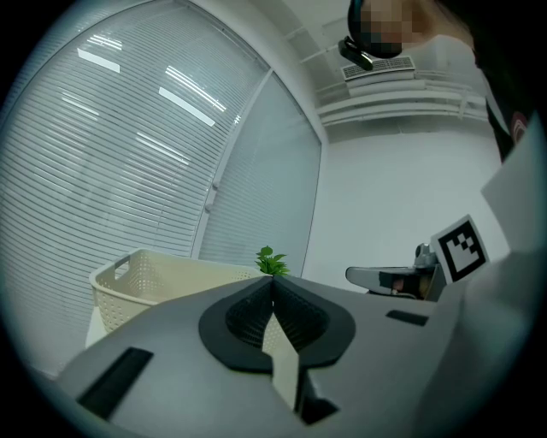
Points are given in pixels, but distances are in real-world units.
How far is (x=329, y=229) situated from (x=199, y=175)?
1.286 meters

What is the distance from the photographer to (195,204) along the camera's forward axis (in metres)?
0.484

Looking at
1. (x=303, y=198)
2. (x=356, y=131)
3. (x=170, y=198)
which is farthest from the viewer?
(x=356, y=131)

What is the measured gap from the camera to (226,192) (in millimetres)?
593

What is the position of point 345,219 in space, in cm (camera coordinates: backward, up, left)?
(-128.6, -2.1, -77.8)

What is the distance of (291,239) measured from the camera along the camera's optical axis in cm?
104.9

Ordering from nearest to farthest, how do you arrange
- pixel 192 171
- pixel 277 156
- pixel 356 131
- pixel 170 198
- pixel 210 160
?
1. pixel 170 198
2. pixel 192 171
3. pixel 210 160
4. pixel 277 156
5. pixel 356 131

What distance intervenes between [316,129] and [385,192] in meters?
1.110

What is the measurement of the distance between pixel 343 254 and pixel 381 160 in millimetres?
1276

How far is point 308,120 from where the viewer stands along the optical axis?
1249 millimetres

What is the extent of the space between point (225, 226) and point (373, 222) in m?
1.371

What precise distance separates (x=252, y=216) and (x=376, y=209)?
50.78 inches

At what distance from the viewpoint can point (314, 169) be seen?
1.371m

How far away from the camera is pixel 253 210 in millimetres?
729

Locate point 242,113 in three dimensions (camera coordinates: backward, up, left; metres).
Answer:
(-0.603, 0.591, 0.178)

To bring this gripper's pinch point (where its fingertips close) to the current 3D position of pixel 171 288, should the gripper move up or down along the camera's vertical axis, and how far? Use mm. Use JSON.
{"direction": "down", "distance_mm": 150}

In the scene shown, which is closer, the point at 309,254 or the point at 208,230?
the point at 208,230

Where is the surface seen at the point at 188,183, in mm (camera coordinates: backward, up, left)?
(-456, 137, 344)

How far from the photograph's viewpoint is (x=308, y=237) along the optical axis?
129.6 cm

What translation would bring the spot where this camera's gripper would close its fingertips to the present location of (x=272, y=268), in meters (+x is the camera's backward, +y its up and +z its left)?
(-0.482, -0.190, 0.015)

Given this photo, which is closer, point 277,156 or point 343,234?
point 277,156

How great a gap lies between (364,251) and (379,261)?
176 mm

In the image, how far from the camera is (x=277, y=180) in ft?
2.880

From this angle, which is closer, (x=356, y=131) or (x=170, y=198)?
(x=170, y=198)

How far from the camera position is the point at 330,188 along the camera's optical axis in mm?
1482

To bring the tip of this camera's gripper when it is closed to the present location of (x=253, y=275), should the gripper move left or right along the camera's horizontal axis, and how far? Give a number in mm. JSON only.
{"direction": "left", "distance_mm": 76}

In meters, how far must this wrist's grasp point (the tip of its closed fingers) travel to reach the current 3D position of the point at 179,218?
0.501
